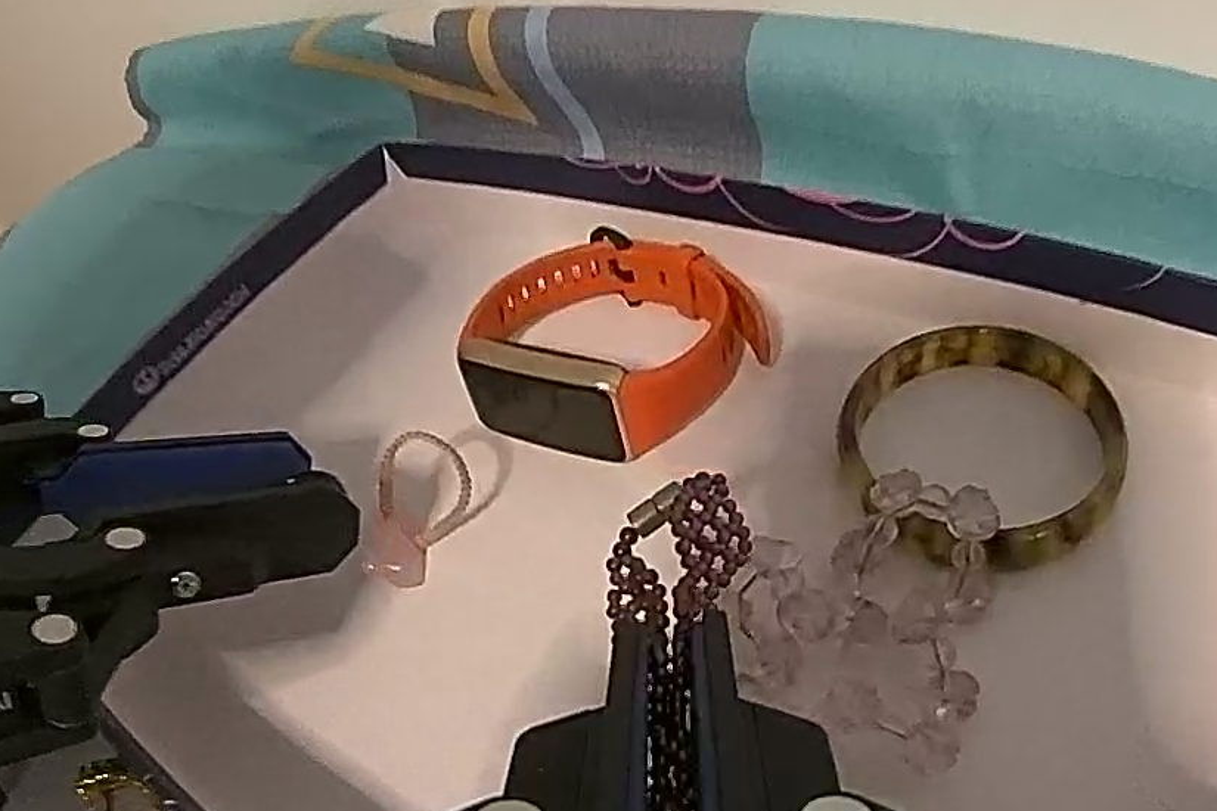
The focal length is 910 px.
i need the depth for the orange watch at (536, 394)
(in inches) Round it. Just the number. 8
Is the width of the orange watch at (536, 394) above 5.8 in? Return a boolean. false
